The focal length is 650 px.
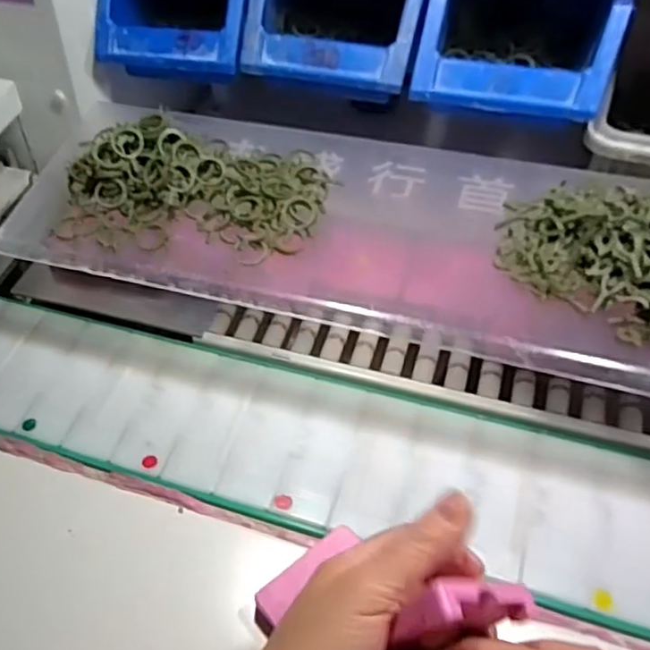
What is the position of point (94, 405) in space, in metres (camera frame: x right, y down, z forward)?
(-0.167, 0.058, 0.442)

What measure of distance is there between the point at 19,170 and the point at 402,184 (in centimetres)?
37.1

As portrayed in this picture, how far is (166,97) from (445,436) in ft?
1.570

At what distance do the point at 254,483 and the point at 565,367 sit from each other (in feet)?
0.636

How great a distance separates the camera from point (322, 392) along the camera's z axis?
1.522 ft

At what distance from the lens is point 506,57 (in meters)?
0.547

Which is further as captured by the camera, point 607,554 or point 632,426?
point 632,426

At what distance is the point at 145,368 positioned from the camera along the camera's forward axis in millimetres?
467

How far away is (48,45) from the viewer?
53.0cm

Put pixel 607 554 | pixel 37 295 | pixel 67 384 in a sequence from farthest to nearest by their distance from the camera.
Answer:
1. pixel 37 295
2. pixel 67 384
3. pixel 607 554

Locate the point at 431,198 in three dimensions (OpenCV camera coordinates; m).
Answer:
(0.066, -0.079, 0.465)

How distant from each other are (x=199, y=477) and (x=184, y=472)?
12 millimetres

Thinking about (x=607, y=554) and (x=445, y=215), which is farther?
(x=445, y=215)

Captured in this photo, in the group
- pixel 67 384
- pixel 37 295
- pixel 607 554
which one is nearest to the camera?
pixel 607 554

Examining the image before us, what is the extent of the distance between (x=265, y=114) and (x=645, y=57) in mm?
346

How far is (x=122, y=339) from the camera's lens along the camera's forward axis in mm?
490

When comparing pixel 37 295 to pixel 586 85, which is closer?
pixel 586 85

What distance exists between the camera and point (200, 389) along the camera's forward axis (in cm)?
45.8

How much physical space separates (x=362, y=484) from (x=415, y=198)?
0.194m

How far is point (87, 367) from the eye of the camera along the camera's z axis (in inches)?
18.37

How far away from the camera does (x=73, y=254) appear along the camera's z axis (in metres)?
0.417

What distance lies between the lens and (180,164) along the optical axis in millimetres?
440

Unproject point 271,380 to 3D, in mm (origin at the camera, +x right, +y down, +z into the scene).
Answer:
(-41, 42, 467)
